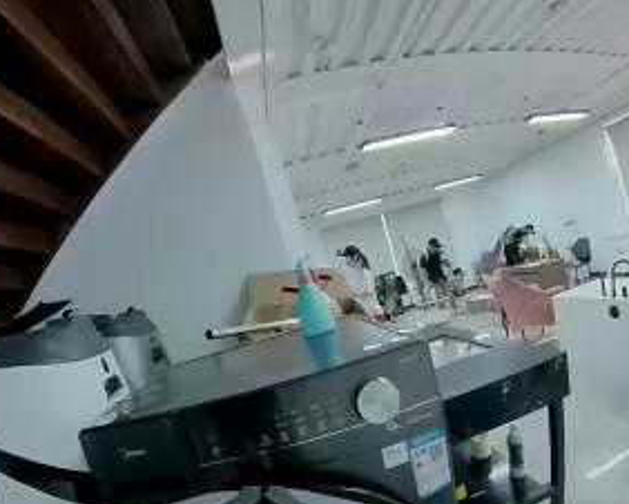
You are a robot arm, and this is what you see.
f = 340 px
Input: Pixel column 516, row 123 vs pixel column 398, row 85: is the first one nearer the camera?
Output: No.
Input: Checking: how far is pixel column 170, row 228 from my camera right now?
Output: 1.84 m.
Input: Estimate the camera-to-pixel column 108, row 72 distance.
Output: 1.45 m.
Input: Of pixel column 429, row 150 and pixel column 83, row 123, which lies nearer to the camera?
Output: Pixel column 83, row 123.
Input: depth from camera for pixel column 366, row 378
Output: 0.47 m.
